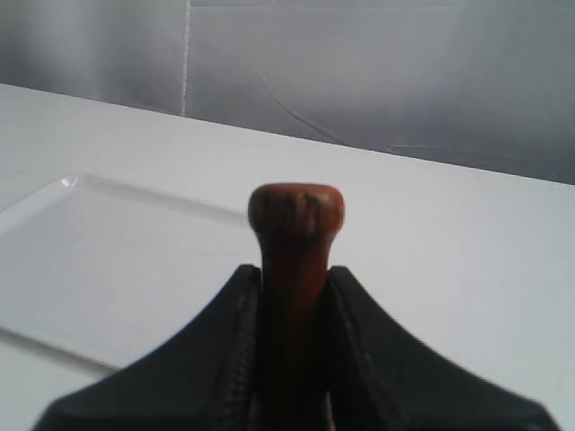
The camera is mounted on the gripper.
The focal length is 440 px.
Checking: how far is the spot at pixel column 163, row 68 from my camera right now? Somewhere near 74.0 centimeters.
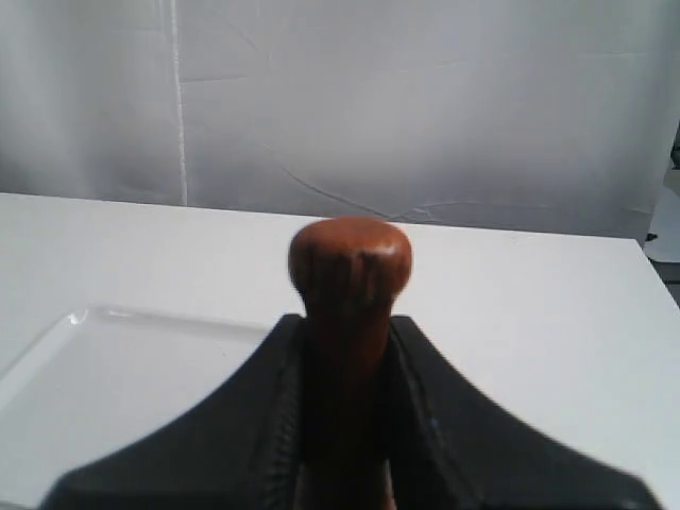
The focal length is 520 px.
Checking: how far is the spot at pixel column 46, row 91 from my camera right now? Somewhere near 72.2 centimeters.
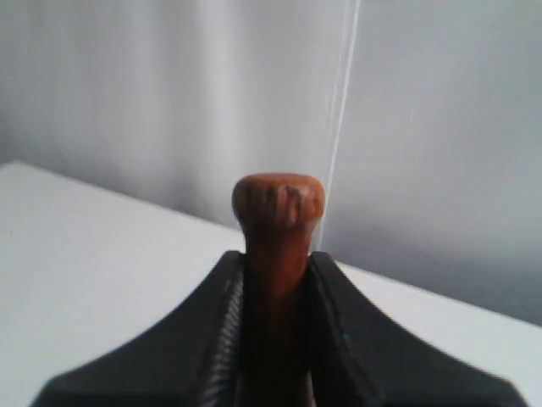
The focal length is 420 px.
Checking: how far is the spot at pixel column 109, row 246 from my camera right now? Somewhere near 68.0 centimeters.
